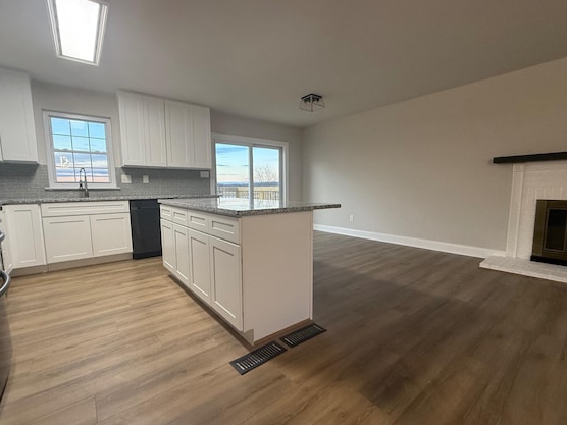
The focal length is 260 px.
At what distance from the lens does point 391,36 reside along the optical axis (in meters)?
2.50

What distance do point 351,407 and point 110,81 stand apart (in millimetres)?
4360

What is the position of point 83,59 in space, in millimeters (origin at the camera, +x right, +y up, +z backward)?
(-2163, 1649, -2773)

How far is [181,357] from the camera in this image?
1.62 m

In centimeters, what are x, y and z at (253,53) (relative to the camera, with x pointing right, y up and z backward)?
(-33, 173, -280)

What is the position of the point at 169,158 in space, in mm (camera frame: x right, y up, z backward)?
(-1862, 882, -4189)

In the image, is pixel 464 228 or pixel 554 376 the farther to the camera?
pixel 464 228

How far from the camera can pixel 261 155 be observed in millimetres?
5909

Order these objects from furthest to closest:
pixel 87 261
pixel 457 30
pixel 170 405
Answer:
pixel 87 261, pixel 457 30, pixel 170 405

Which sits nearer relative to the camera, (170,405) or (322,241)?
(170,405)

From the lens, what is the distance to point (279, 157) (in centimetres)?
626

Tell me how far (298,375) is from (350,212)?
434cm

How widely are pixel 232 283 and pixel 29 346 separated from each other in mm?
1450

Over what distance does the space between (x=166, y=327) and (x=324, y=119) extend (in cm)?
510

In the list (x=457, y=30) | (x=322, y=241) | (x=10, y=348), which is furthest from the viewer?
(x=322, y=241)

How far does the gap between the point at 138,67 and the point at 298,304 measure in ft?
10.6

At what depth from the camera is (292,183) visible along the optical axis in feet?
21.0

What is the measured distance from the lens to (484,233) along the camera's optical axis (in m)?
3.70

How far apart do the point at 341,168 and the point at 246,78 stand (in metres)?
2.93

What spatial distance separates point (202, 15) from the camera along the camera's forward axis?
85.5 inches

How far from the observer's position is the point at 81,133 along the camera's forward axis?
380cm

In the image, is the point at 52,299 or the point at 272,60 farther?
the point at 272,60

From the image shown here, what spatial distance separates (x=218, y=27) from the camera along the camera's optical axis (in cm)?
232
